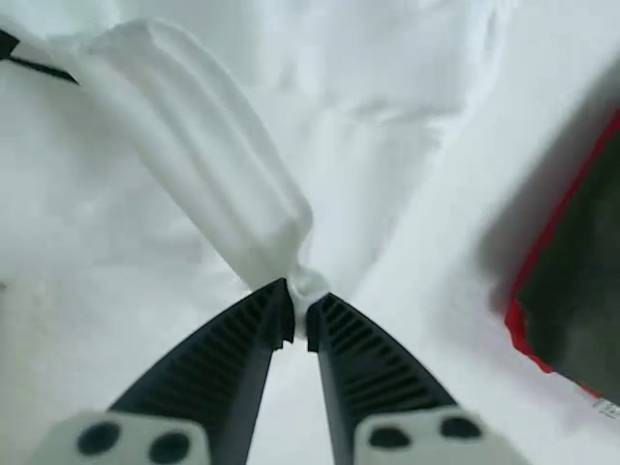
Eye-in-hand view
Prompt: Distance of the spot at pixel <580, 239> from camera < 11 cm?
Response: no

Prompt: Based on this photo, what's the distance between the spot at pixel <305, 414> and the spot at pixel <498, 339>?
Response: about 10.1 cm

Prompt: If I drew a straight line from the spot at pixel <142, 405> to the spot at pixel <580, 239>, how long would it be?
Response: about 17.5 cm

